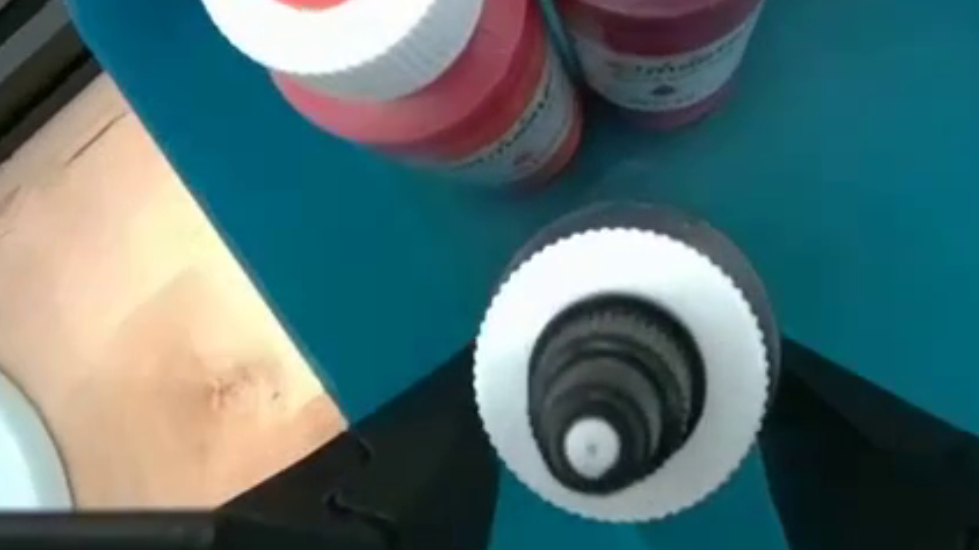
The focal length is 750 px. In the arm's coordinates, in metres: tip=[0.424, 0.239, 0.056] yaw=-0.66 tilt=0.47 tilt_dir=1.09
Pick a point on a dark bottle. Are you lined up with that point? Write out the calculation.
Dark bottle: at (622, 372)
Spot straight below the gripper: (635, 375)
Gap right in the image ~ -0.001 m
Gap up in the image ~ 0.003 m
Image right, in the arm's axes = (cos(yaw), sin(yaw)) = (cos(-0.66), sin(-0.66)) = (0.790, -0.613)
Image up, in the arm's axes = (-sin(yaw), cos(yaw)) = (0.613, 0.790)
Move = gap right * image right + gap up * image up = -0.001 * (0.790, -0.613) + 0.003 * (0.613, 0.790) = (0.001, 0.003) m
Target = tip + move = (0.424, 0.239) + (0.001, 0.003) = (0.425, 0.242) m
Length of the move = sqrt(0.001**2 + 0.003**2) = 0.003 m
Lined up (within 0.02 m)? 0.003 < 0.02, so yes
